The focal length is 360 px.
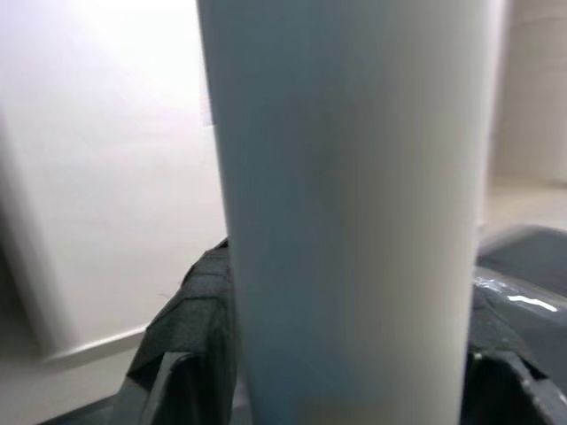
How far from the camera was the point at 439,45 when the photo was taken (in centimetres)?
4.7

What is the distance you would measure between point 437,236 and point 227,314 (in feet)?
0.132

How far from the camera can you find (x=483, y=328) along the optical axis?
0.065 m

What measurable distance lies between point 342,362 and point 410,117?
0.039m

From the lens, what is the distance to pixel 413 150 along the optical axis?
5.0 centimetres

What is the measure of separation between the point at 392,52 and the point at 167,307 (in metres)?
0.058

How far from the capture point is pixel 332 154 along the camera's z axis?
49mm

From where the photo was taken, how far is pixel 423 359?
5.7 cm

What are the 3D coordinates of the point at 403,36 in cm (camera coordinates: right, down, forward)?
(1.5, -2.2, 4.5)

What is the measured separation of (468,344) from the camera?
62 millimetres

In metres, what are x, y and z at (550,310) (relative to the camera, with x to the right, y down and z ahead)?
(0.312, 0.120, 0.426)

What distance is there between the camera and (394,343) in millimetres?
56

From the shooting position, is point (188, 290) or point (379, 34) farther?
point (188, 290)

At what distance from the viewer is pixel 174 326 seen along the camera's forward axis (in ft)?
0.211

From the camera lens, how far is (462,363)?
0.203 feet

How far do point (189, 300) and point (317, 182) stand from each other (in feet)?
0.117

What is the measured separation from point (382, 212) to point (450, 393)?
0.115 ft

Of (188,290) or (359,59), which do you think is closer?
(359,59)

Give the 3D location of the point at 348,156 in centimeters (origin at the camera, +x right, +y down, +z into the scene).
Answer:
(0.8, -0.7, 4.9)

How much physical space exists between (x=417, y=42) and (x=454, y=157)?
0.017 meters
